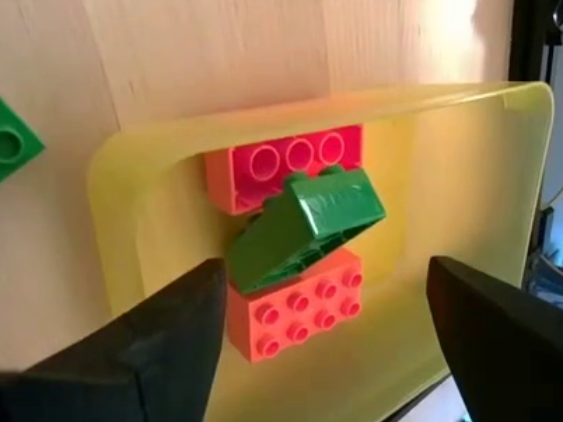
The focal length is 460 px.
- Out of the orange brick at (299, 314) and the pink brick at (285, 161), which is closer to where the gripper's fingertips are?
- The pink brick.
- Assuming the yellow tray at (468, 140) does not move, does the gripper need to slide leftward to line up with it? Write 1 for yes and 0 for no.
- 0
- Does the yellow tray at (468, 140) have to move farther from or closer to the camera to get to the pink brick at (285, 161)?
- Closer.
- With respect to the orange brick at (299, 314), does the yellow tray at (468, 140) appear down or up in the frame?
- Up.
